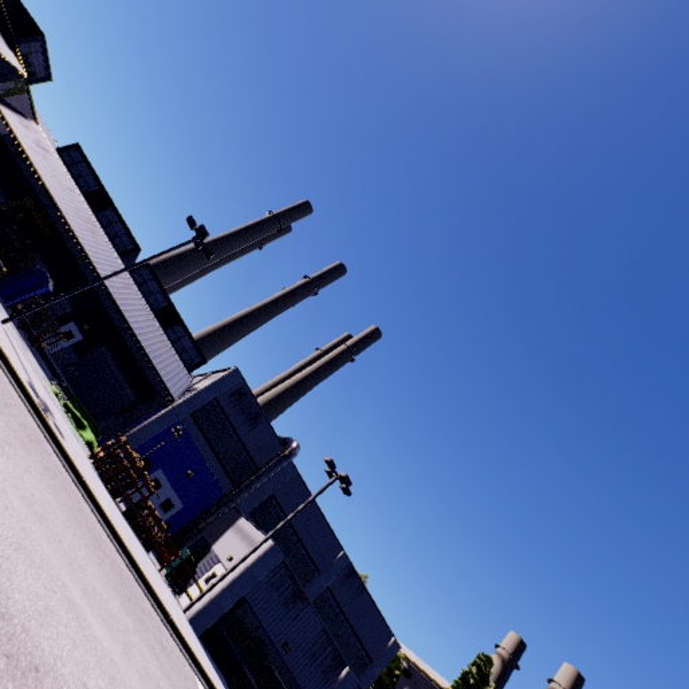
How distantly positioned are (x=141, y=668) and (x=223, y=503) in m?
19.1

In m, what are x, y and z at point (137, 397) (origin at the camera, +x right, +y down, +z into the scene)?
(-16.74, 4.13, 33.94)

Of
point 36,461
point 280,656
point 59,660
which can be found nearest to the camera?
point 59,660

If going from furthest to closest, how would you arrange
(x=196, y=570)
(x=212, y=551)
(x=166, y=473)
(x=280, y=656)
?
(x=166, y=473), (x=212, y=551), (x=196, y=570), (x=280, y=656)

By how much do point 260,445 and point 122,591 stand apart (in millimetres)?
18784

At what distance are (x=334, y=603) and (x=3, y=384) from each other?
92.8 ft

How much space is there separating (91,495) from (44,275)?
1862 cm

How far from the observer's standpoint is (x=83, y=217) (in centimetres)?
3089

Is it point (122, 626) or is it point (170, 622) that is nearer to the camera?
point (122, 626)

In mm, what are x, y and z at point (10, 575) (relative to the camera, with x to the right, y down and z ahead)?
(-4776, 3259, 6114)

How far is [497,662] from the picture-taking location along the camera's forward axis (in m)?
58.5

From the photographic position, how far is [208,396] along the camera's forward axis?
2945 cm

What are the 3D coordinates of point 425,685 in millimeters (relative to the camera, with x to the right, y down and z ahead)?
(9054, 39133, 53435)

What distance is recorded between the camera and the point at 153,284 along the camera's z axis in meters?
38.2

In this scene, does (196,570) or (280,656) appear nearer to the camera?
(280,656)

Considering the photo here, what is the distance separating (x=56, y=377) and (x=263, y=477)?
1585 centimetres

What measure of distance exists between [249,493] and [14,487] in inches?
911

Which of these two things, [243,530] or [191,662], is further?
[243,530]

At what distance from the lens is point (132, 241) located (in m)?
37.5

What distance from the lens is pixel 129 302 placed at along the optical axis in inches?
1221

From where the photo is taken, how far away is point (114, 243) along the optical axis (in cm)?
3685

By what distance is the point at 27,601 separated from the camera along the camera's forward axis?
20.4ft

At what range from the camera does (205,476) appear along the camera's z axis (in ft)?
95.5
